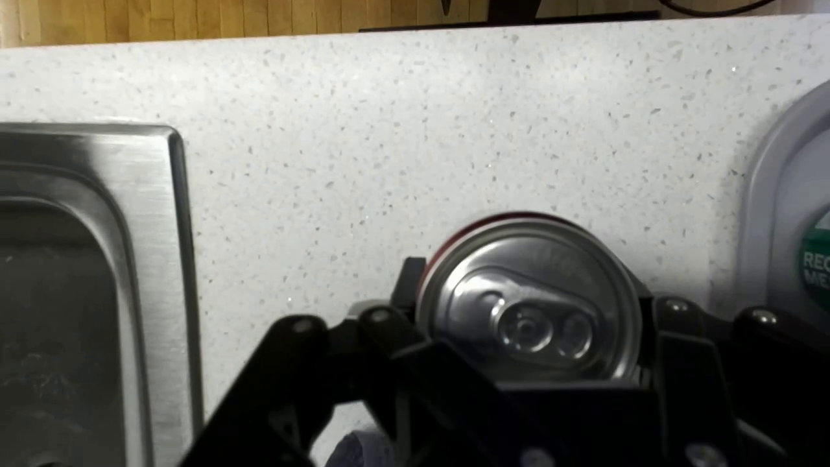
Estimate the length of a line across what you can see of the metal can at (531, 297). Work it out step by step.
True size ~ 5.7 cm
Opposite edges: (418, 297), (637, 297)
Size in the image = 637 - 418 = 219 px
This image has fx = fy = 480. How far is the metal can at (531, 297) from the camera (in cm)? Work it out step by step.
Distance = focal length * true size / size in the image = 480 * 5.7 / 219 = 12.5 cm
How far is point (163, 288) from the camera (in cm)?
24.8
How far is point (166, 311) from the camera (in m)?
0.249
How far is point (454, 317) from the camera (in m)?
0.125
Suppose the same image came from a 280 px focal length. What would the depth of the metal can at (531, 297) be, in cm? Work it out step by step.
Distance = focal length * true size / size in the image = 280 * 5.7 / 219 = 7.3 cm
